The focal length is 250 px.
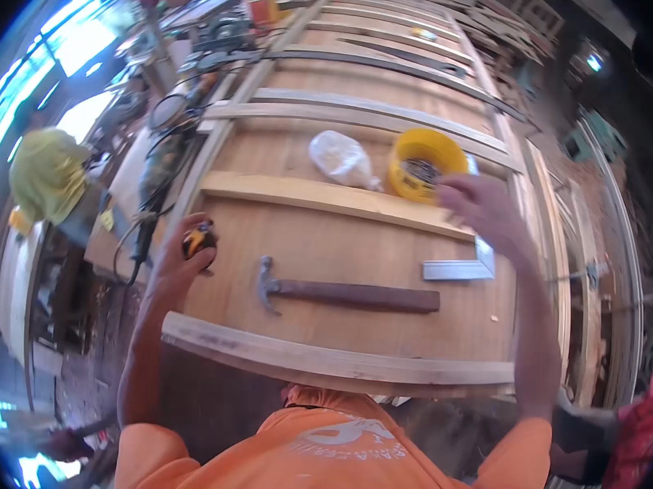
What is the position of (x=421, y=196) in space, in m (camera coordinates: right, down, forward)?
(0.181, -0.094, 0.448)

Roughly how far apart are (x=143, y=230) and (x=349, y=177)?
1.714ft

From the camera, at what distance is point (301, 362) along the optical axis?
36.1 centimetres

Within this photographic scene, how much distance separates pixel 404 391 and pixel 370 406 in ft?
0.432

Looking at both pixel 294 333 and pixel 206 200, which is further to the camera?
pixel 206 200

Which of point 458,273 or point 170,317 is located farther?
point 458,273

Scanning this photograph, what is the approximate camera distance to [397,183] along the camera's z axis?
47.2 cm

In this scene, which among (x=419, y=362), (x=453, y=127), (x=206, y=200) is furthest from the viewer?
(x=453, y=127)

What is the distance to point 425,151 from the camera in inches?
21.69

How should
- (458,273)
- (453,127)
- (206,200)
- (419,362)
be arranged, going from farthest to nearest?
(453,127) > (206,200) > (458,273) > (419,362)

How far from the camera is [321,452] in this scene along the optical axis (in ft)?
0.749

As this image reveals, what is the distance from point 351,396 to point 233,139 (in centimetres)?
67.4

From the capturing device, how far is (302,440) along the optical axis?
0.268m

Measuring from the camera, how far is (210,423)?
131.5cm

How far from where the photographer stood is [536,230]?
1.537ft

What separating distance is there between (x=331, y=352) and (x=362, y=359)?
0.168 ft

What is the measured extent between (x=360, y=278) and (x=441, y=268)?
163 mm

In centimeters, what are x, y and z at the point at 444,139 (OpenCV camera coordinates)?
(25.0, -22.7, 46.0)

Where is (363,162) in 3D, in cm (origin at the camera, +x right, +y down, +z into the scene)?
(7.2, -16.1, 47.0)

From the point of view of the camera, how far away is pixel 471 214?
0.272 meters

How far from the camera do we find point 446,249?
48.5cm

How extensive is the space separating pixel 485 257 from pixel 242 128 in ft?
2.117
